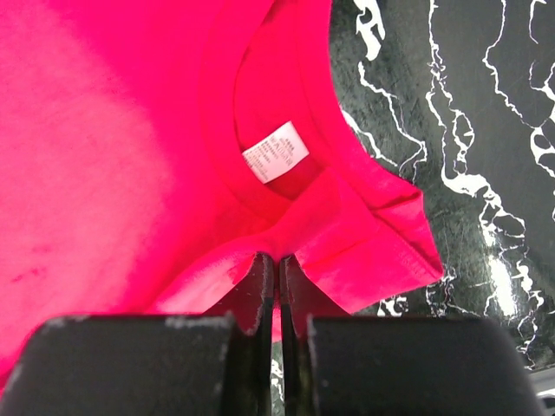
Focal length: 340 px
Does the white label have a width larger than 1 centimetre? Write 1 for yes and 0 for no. 1
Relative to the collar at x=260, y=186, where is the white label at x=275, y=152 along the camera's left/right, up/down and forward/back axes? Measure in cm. Right by 0.9 centimetres, up by 2.0 centimetres and back by 1.1 centimetres.
